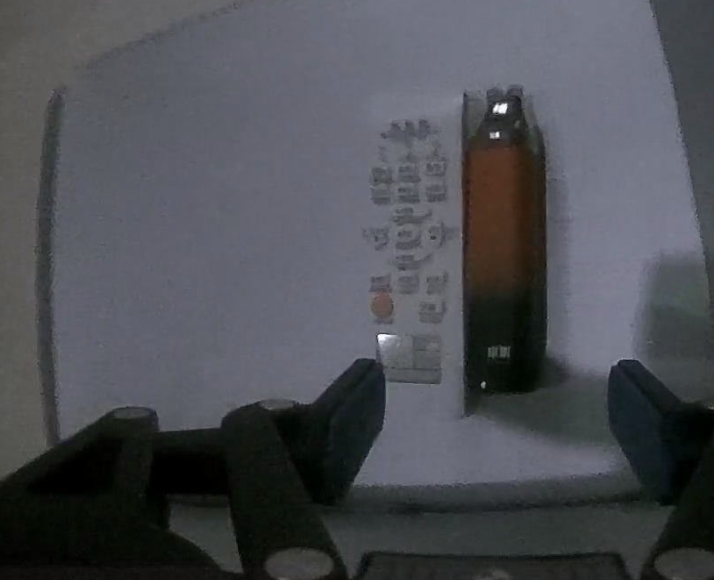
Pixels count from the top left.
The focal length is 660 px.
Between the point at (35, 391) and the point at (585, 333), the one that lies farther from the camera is the point at (35, 391).
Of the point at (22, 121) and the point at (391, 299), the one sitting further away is the point at (22, 121).
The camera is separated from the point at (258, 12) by 34 centimeters.
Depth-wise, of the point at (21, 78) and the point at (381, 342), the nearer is the point at (381, 342).
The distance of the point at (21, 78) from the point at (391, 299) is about 39 centimeters.
